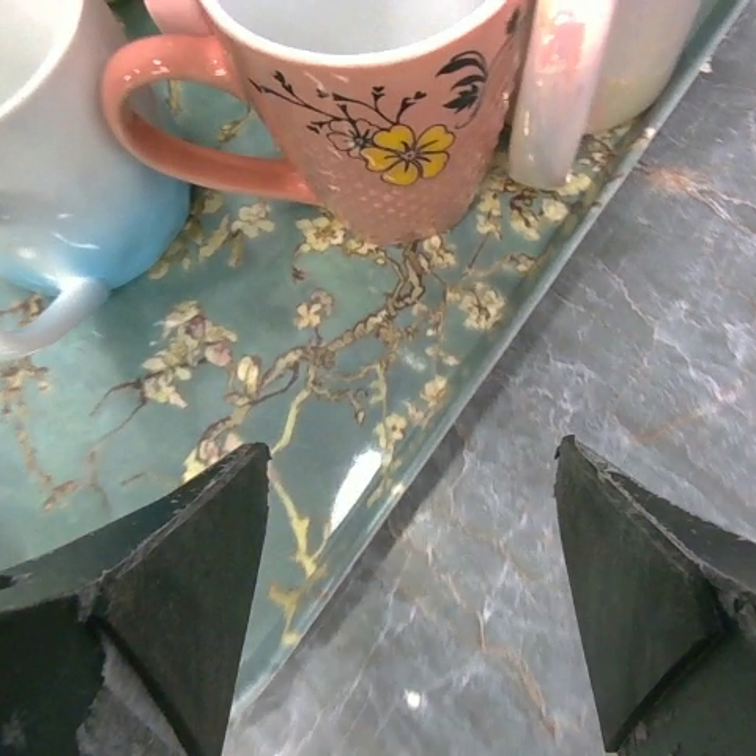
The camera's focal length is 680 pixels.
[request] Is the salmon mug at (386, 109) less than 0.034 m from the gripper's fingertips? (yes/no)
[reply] no
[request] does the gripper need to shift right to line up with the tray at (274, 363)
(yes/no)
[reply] no
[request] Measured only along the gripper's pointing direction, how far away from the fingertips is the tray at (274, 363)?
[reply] 0.071 m
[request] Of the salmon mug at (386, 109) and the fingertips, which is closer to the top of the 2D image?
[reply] the salmon mug at (386, 109)
